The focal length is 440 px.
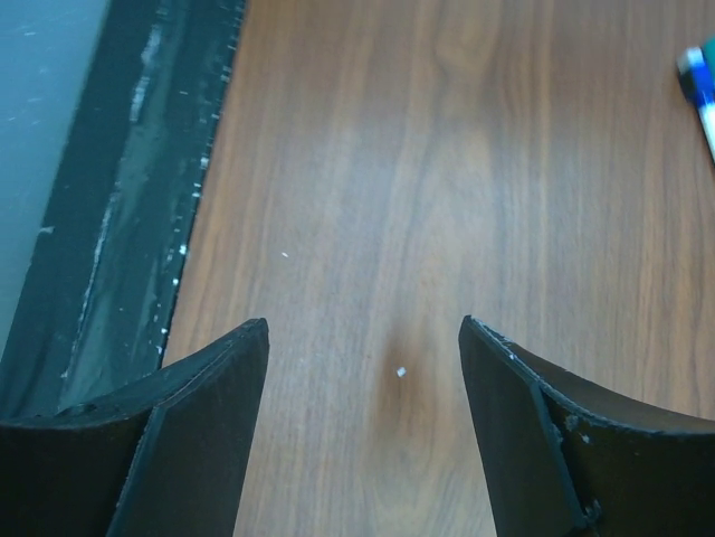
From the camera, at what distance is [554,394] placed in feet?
0.270

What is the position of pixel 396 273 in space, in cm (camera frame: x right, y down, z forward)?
(2.0, -0.1, 29.5)

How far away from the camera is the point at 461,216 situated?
0.976ft

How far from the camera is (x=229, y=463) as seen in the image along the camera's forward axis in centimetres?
10.9

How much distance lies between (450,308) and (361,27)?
0.220 meters

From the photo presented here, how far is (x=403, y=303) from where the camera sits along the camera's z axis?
0.291 meters

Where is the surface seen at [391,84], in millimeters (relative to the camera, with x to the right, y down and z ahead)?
(18, -139, 319)

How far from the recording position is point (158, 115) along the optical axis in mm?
326

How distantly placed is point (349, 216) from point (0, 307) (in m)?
0.257

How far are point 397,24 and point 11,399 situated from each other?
1.248ft

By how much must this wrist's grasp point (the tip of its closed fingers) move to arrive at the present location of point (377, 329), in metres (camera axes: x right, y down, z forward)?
(0.008, 0.018, 0.141)

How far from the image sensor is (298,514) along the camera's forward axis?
275 millimetres

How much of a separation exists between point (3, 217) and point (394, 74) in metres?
0.307

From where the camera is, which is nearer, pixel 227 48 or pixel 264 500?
pixel 264 500

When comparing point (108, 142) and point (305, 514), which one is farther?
point (108, 142)

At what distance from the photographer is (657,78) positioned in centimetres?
30.1

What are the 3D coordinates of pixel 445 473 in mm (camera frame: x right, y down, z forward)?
(49, 123, 271)

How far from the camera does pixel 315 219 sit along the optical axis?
12.07 inches

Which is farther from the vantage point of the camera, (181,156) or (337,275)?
(181,156)

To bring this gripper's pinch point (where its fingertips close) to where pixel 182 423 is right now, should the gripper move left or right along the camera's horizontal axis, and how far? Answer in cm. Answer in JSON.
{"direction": "left", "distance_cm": 3.3}

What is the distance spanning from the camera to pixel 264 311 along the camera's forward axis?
29.9cm

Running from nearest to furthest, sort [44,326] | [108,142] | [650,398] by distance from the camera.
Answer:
[650,398] < [44,326] < [108,142]

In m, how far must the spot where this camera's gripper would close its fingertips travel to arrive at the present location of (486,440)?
0.053

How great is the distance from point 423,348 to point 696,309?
0.568 ft

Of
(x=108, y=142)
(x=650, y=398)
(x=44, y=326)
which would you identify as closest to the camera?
(x=650, y=398)

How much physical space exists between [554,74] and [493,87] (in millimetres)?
44

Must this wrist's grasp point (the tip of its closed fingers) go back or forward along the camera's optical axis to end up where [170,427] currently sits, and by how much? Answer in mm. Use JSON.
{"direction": "back", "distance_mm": 72}
